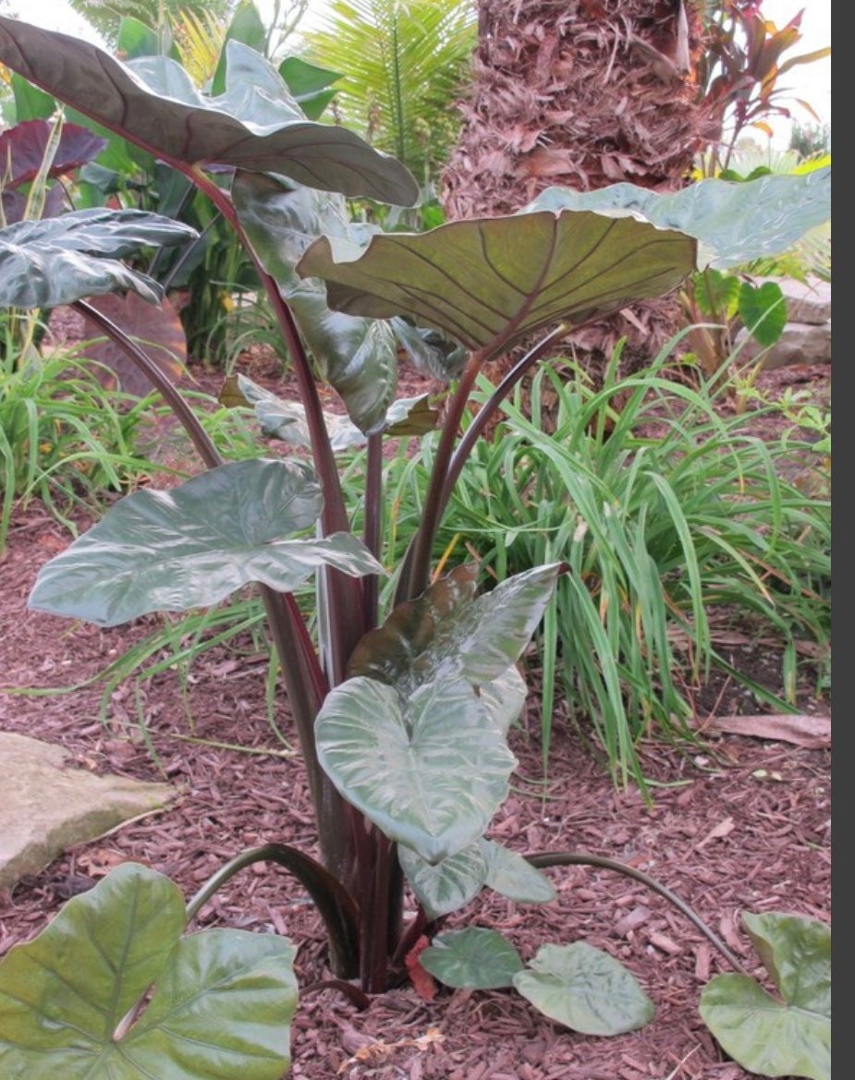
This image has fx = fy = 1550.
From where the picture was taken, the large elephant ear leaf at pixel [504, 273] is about 66.6 inches away.
